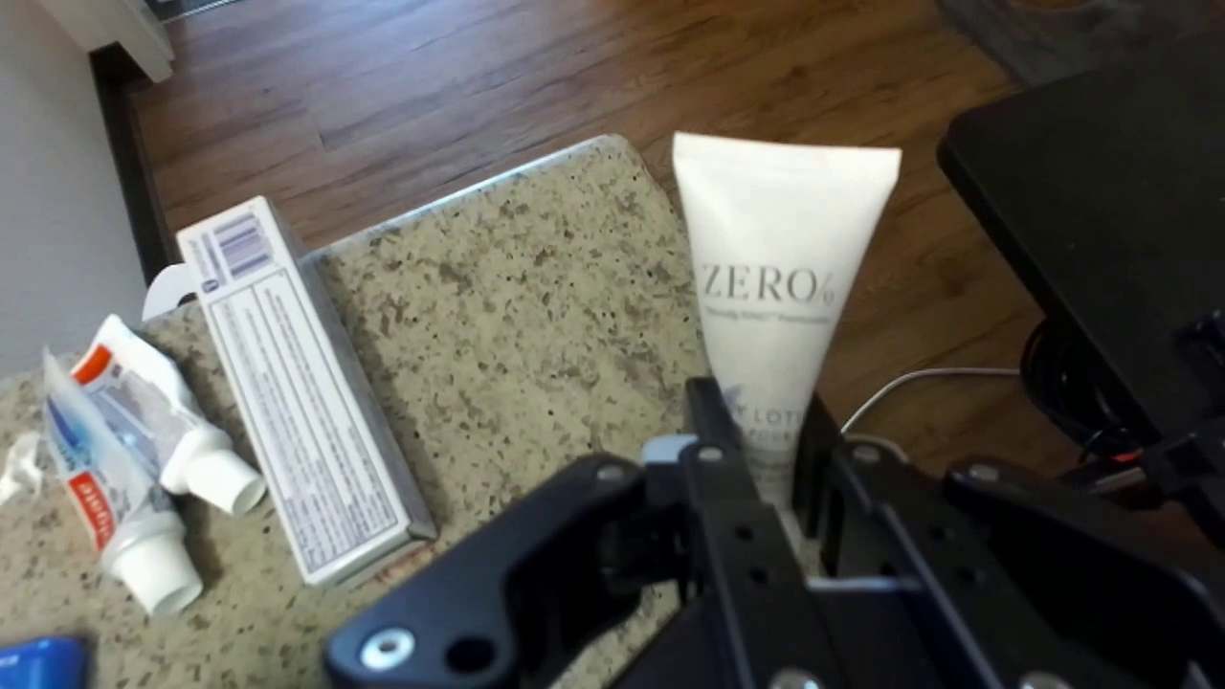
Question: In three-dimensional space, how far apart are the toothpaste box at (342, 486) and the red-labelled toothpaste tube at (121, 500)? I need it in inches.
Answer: It's about 3.1 in.

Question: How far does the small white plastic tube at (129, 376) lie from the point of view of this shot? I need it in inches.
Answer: It's roughly 10.2 in from the lens.

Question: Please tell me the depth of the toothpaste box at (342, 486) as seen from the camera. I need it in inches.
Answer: Roughly 8.6 in.

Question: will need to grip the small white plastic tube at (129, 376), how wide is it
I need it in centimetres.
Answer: I'd put it at 2.7 cm.

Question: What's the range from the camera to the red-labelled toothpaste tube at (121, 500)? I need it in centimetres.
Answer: I'd say 23.0 cm.

